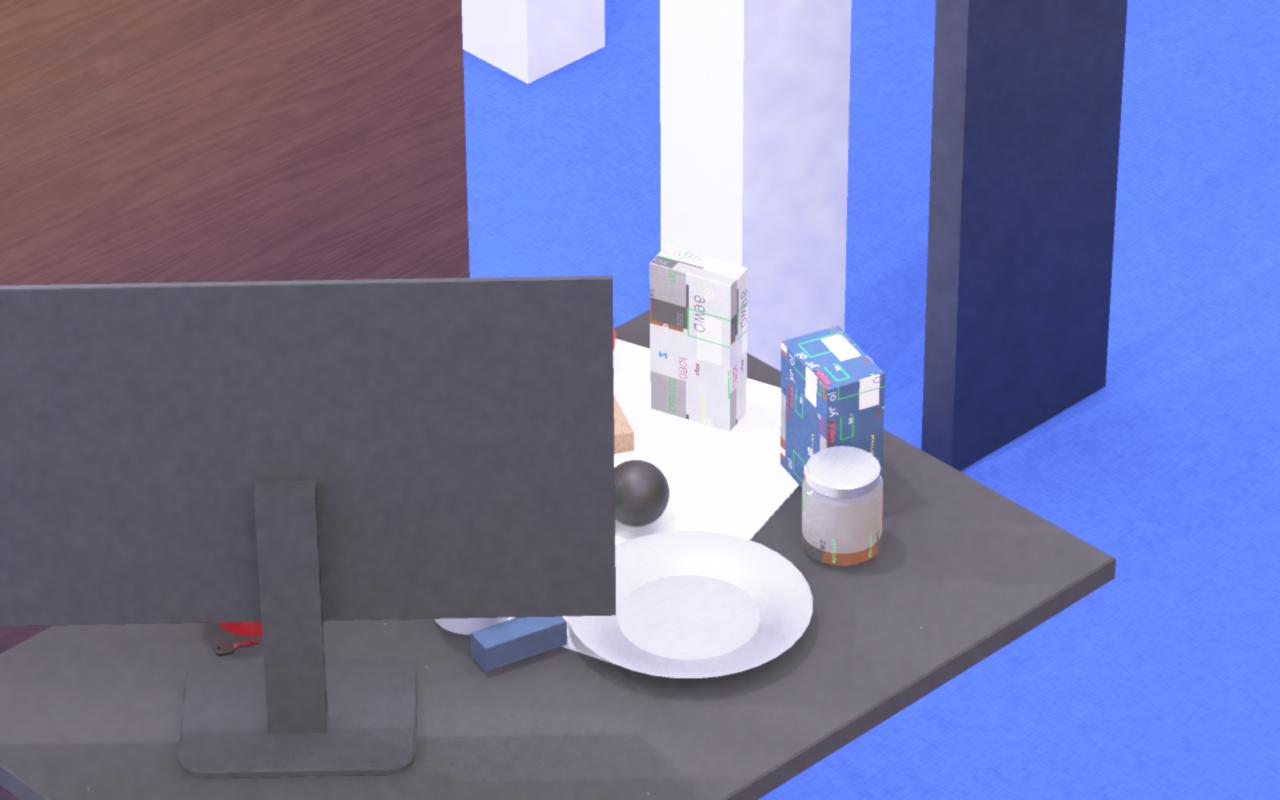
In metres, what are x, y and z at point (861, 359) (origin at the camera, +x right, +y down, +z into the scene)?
(0.218, -0.040, 4.858)

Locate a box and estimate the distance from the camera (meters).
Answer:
[828,399], 4.821 meters

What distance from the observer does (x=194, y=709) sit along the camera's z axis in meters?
4.630

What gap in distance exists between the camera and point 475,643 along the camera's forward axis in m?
4.690

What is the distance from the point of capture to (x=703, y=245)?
6.125 m

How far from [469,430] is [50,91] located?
28.34 inches

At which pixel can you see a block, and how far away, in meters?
(517, 640), 4.687 meters

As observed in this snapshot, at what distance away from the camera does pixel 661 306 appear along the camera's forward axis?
4977 millimetres

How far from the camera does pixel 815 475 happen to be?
15.713 feet

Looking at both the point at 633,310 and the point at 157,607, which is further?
the point at 633,310

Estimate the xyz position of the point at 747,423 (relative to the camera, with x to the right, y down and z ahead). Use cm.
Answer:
(11.0, 2.4, 503.2)

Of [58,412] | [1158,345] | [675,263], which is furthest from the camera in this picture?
[1158,345]

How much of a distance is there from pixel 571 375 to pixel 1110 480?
6.479ft

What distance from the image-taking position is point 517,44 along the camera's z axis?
23.208ft

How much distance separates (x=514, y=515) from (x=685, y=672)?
272 millimetres

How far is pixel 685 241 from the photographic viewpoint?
6.149 meters

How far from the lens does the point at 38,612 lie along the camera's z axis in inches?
179.00

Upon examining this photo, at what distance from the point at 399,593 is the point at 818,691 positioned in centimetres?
42.0

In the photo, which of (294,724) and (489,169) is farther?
(489,169)
